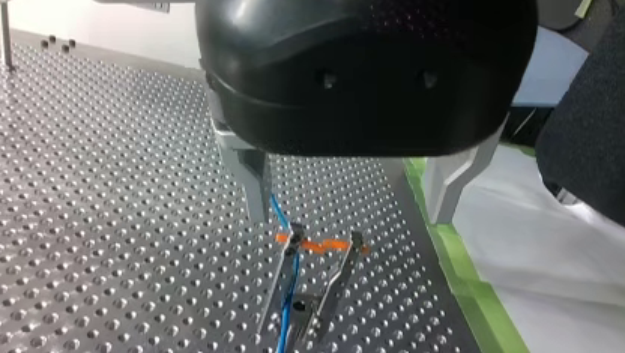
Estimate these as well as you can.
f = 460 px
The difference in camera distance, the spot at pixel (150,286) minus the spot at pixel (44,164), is -97 mm.
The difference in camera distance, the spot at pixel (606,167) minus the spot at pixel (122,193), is 289 mm.
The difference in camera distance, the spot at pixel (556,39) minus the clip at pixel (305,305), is 910 mm.
